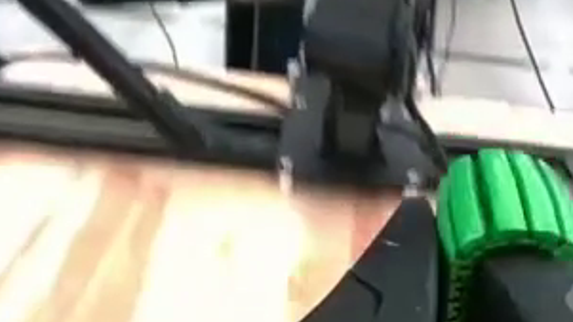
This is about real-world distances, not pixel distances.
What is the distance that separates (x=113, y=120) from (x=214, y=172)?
0.354ft

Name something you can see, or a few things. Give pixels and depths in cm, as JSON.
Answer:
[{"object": "ribbed green tape roll", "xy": [516, 225], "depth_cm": 8.0}]

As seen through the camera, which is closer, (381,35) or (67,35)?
(381,35)

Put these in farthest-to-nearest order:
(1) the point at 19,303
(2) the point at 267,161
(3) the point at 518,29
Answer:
(3) the point at 518,29
(2) the point at 267,161
(1) the point at 19,303

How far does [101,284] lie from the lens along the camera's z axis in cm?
44.2

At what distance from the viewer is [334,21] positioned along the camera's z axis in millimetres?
464

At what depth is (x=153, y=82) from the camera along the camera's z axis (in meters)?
0.54

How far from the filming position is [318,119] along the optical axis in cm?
57.9

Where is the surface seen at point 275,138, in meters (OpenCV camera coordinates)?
(-0.008, -0.021, 0.567)

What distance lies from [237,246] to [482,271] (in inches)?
15.86

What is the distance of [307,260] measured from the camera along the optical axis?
46.6cm

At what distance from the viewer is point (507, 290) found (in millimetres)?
70

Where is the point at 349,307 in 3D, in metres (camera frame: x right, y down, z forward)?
(0.007, 0.016, 0.068)

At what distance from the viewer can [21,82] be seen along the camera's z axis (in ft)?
2.06

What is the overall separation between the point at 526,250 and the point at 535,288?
12 millimetres

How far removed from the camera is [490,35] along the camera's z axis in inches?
125.69

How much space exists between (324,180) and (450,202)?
43.3cm

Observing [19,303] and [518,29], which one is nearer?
[19,303]
